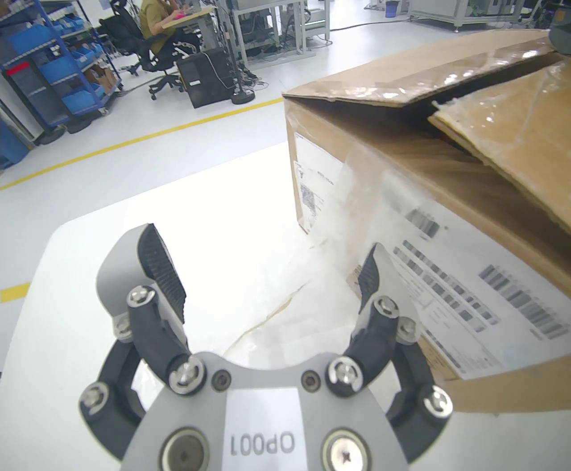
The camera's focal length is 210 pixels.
width across the black computer tower: 0.5 m.
